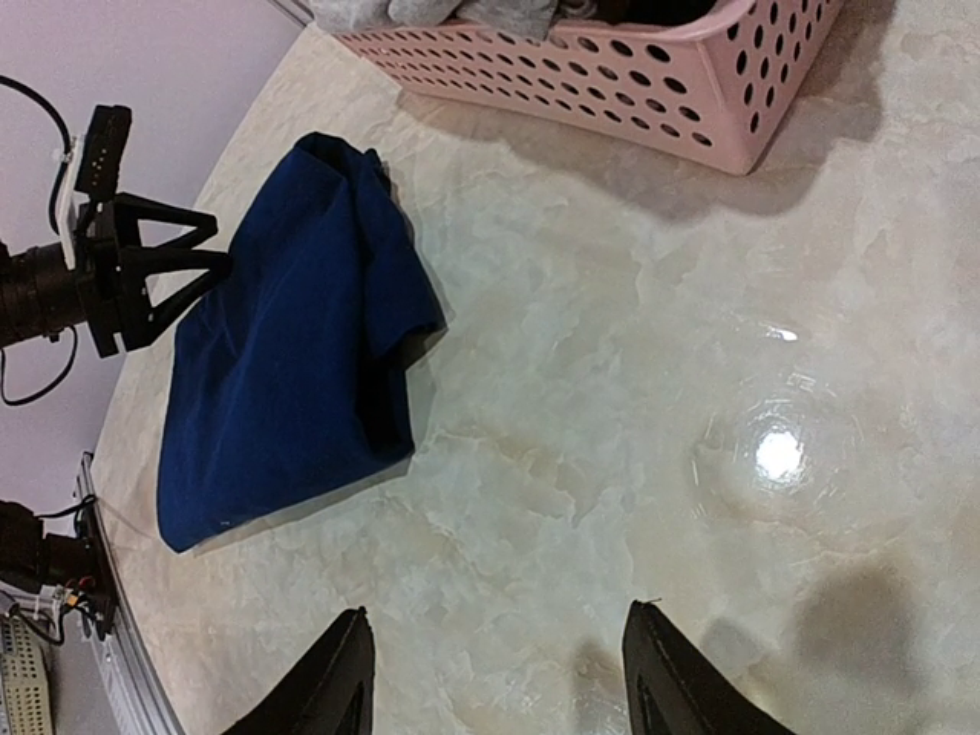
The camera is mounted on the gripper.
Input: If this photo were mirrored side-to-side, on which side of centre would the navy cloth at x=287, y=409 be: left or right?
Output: right
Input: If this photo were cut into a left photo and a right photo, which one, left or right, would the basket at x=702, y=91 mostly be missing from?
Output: left
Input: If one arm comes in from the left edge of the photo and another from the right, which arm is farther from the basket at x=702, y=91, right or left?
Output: left
